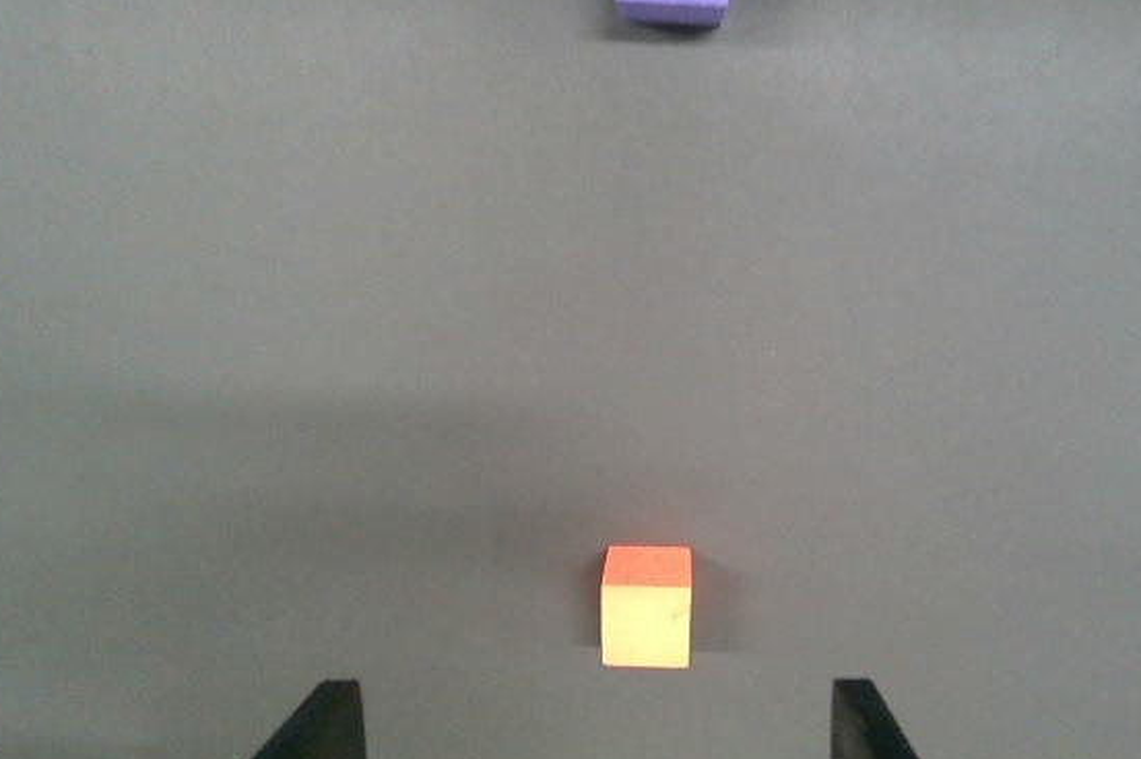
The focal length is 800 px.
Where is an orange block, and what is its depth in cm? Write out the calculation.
Location: (644, 578)
Endpoints: (643, 667), (648, 547)
Size in the image = √((648 − 643)² + (667 − 547)²) = 120 px
True size ≈ 8.3 cm
Distance = focal length × true size / size in the image = 800 × 8.3 / 120 = 55.3 cm
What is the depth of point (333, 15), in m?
0.494
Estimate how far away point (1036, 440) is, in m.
0.549
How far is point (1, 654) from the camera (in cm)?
64.4
